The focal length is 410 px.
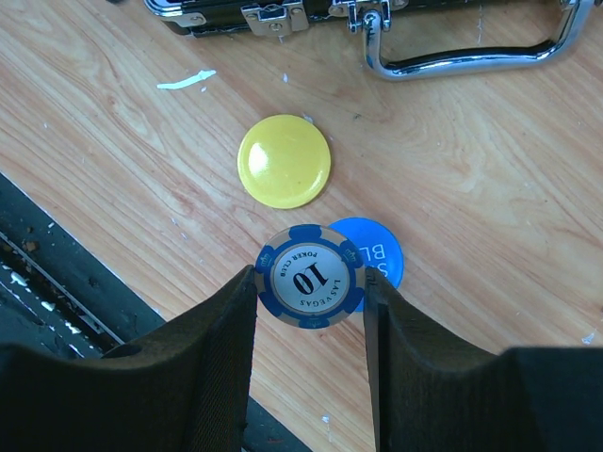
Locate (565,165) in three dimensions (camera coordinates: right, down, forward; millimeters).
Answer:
(138, -32, 201)

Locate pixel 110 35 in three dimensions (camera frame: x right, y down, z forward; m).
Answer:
(-0.106, -0.106, 0.231)

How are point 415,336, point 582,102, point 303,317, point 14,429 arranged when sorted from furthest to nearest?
1. point 582,102
2. point 303,317
3. point 415,336
4. point 14,429

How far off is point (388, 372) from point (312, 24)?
0.173 metres

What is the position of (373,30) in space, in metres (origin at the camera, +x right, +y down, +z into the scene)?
(0.033, -0.089, 0.182)

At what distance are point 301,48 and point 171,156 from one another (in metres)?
0.093

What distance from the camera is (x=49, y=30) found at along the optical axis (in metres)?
0.236

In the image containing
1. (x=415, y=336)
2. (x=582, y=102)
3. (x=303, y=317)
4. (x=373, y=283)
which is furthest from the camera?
(x=582, y=102)

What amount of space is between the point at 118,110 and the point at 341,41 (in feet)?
0.424

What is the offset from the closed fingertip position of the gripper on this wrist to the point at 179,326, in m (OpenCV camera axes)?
(-0.032, 0.004, -0.056)

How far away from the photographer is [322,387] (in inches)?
8.78

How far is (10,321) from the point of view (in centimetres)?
24.6

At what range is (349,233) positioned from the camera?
21.3cm

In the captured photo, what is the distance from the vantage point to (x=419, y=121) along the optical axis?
0.210 m

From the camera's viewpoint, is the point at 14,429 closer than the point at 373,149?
Yes

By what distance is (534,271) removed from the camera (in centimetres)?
20.5

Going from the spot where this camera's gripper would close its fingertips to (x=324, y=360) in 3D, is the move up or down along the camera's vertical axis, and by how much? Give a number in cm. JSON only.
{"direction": "down", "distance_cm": 5.5}

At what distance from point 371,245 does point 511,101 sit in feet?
0.345

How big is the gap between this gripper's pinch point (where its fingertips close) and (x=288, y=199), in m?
0.075

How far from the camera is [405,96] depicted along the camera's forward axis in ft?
0.692

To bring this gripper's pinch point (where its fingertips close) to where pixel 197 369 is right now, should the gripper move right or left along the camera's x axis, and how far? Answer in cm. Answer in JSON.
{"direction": "left", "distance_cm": 2.5}

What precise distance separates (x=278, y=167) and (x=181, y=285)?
0.086 m

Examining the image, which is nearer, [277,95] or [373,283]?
[373,283]

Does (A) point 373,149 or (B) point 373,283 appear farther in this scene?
(A) point 373,149

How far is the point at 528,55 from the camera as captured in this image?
19.3cm

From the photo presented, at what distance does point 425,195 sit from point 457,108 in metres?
0.049

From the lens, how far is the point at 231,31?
0.206 metres
